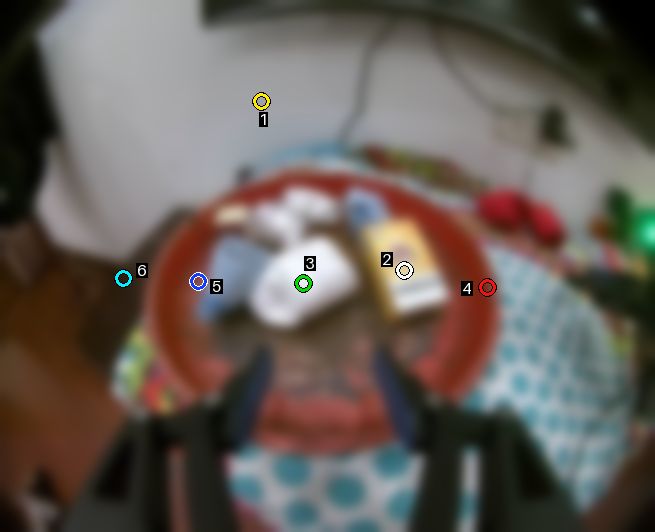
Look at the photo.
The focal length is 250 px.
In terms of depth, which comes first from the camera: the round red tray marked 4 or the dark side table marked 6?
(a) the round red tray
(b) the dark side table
a
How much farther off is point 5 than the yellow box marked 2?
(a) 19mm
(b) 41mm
b
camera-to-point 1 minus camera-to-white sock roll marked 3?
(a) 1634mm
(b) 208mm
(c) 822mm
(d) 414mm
b
